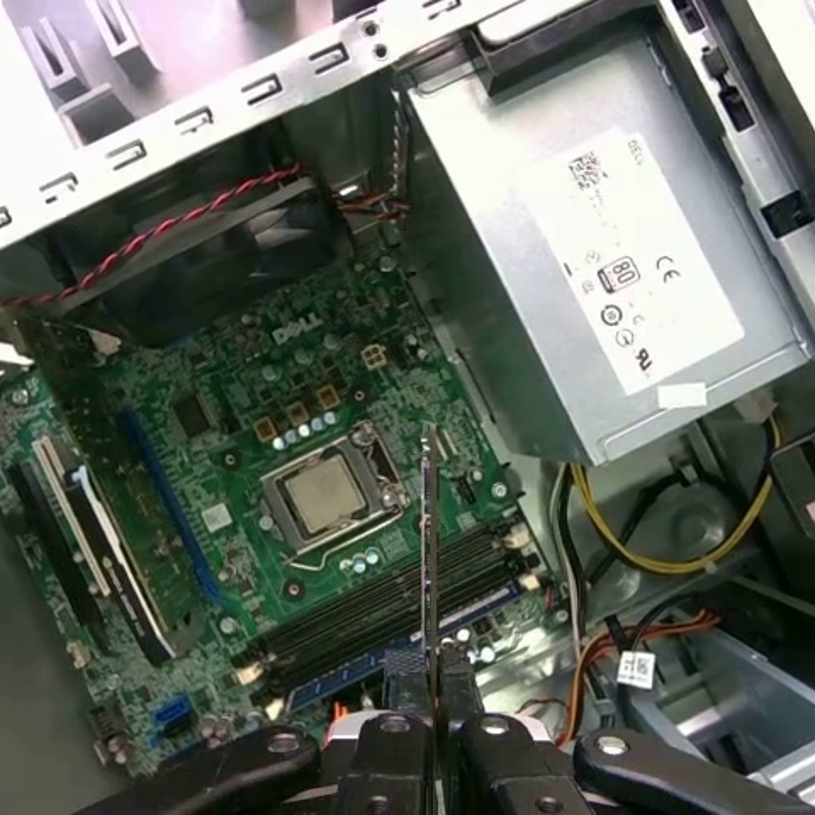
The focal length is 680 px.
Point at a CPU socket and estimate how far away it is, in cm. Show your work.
Location: (337, 493)
Endpoints: (279, 528), (392, 465)
Apparent size = √((392 - 279)² + (528 - 465)²) = 129 px
Physical size ≈ 6.6 cm
Distance = focal length × physical size / apparent size = 680 × 6.6 / 129 = 34.8 cm
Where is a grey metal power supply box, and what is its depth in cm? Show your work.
Location: (605, 275)
Endpoints: (514, 87), (675, 428)
Apparent size = √((675 - 514)² + (428 - 87)²) = 377 px
Physical size ≈ 11.9 cm
Distance = focal length × physical size / apparent size = 680 × 11.9 / 377 = 21.5 cm
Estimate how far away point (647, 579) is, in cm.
35.7
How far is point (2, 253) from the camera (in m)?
0.201
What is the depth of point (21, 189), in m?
0.195
